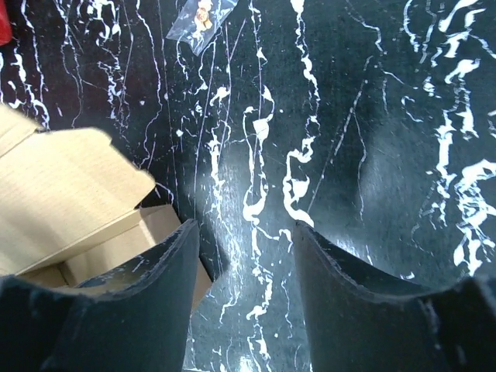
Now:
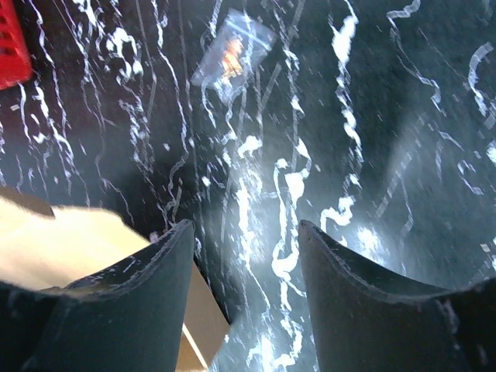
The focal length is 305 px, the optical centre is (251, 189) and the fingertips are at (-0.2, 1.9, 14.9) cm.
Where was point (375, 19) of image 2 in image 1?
out of view
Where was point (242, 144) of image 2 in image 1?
[213, 96]
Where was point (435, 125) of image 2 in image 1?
[379, 64]
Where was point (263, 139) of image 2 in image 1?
[231, 88]
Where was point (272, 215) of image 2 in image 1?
[242, 162]
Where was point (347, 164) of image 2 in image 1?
[307, 106]
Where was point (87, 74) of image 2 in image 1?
[67, 37]
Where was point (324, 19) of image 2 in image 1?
out of view
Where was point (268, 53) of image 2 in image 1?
[234, 8]
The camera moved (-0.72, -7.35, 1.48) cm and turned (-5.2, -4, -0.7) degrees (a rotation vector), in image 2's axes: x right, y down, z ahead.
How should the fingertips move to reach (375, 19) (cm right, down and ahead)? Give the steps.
Match in image 1: out of view, so can't triangulate
Depth by eye ≈ 19.9 cm
Right of the camera ≈ 8.2 cm
Down from the camera ≈ -11.2 cm
From the fingertips = (right, down, depth) - fingertips = (8.2, -11.2, 19.9) - (-0.2, 1.9, 14.9) = (8.4, -13.1, 5.0) cm
Would the fingertips close on that exact spot? no
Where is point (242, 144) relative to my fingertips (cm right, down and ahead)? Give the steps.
Match in image 1: (213, 96)
Lens distortion: small
With the camera's turn undone = (213, 96) rotated by (5.2, 4, 0.7) degrees = (235, 65)
Parallax in y = 65 - 144 = -79 px
Pixels from centre = 65 - 189 = -124 px
Depth = (focal length × move down - pixels from centre × move ahead) / parallax = (305 × (-7.35) - (-124) × 1.48) / (-79) = (-2241.75 - (-183.52)) / (-79) = -2058.23 / (-79) = 26.1 cm
Right of the camera = (x - centre x) × depth / focal length = (242 - 251) × 26.1 / 305 = -0.8 cm
Down from the camera = (y - centre y) × depth / focal length = (144 - 189) × 26.1 / 305 = -3.9 cm
From the fingertips = (right, down, depth) - fingertips = (-0.8, -3.9, 26.1) - (-0.2, 1.9, 14.9) = (-0.6, -5.8, 11.2) cm
Would the fingertips close on that exact spot? no
